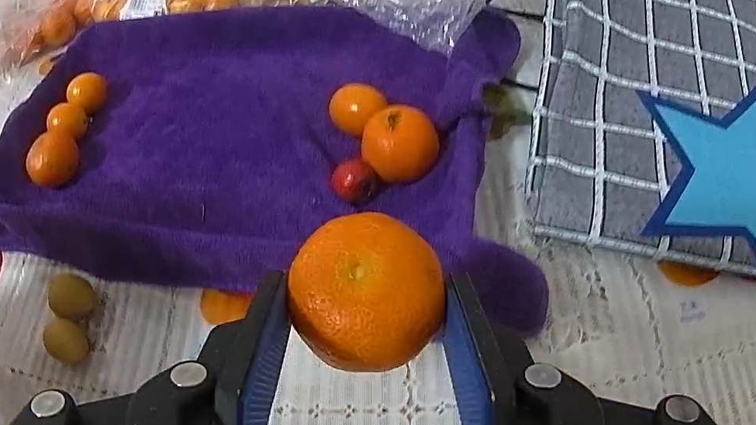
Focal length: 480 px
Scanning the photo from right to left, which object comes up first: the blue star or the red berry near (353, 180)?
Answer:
The blue star.
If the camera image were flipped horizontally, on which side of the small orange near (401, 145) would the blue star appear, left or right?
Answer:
Left.
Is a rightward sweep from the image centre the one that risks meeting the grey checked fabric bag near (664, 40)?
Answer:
Yes.
